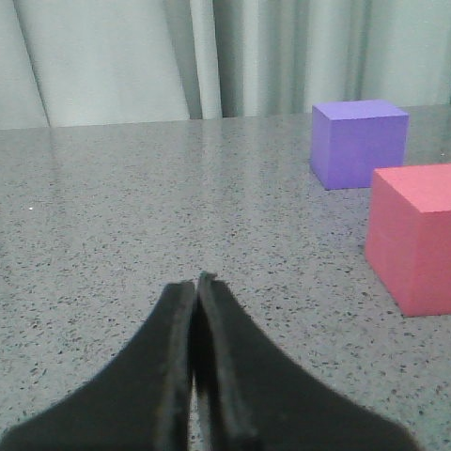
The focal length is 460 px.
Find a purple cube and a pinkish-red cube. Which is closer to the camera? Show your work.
Purple cube: pixel (358, 136), depth: about 36.4 cm
Pinkish-red cube: pixel (429, 240), depth: about 21.6 cm
Comparison: 21.6 < 36.4
Answer: pinkish-red cube
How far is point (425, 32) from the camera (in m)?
0.59
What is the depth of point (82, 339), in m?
0.23
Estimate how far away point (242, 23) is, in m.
0.59
